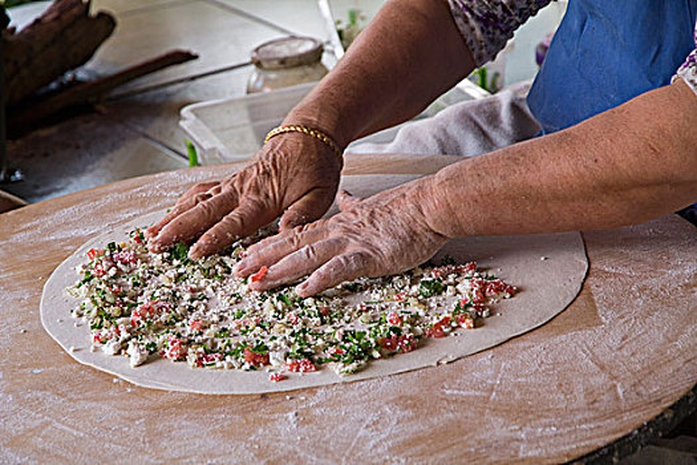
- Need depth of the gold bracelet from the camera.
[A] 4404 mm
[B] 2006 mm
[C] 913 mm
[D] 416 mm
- C
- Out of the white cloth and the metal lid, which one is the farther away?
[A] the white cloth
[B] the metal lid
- B
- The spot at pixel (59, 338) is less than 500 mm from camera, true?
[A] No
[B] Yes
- A
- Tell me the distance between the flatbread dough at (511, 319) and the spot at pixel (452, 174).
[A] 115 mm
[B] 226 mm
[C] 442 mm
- A
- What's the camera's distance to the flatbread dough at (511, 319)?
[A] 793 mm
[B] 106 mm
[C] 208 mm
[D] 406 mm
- A
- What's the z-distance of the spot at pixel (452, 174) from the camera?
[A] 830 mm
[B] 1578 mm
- A
